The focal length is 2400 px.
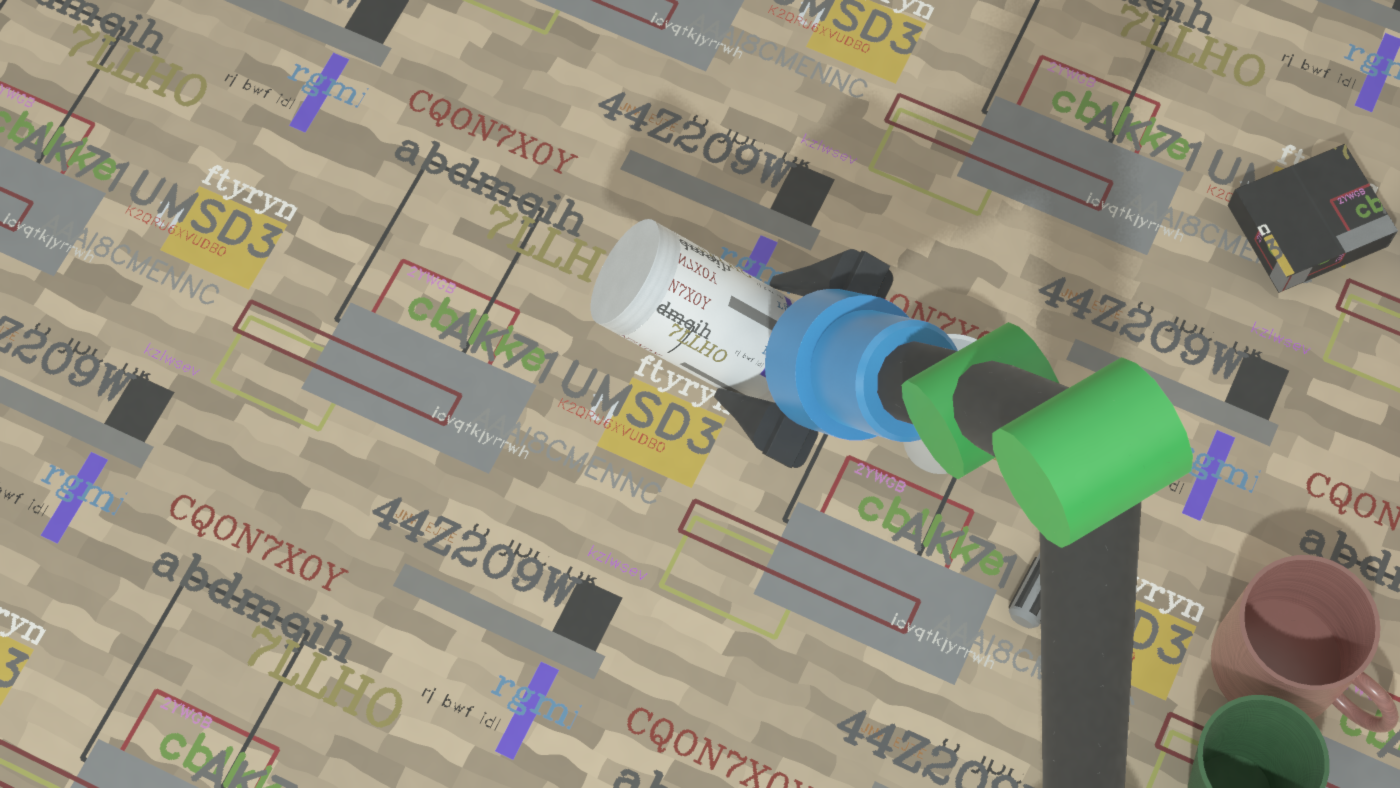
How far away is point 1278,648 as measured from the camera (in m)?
1.550

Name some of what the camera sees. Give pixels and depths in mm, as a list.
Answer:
- box (1312,218): 1638 mm
- mug (1303,640): 1552 mm

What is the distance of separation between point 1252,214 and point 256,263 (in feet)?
2.246

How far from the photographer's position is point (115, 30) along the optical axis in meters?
1.726

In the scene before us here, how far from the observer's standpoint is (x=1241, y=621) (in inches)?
57.76

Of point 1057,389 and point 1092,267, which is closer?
point 1057,389

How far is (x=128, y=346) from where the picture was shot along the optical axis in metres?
1.635

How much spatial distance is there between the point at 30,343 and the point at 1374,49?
0.966 meters

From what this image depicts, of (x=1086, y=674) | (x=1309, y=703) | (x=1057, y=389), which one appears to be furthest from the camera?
(x=1309, y=703)

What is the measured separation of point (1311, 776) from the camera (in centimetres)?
144.6

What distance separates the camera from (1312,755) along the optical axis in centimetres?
144.6

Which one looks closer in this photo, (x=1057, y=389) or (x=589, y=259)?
(x=1057, y=389)

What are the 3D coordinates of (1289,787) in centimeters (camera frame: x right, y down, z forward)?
(36.4, 24.3, 148.2)

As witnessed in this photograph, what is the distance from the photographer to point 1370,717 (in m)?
1.502

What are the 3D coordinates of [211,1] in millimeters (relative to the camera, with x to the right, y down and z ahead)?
(-353, -284, 1735)

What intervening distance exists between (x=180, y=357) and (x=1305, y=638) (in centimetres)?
77.1

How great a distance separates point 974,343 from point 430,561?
530 mm

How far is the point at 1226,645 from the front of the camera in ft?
4.937
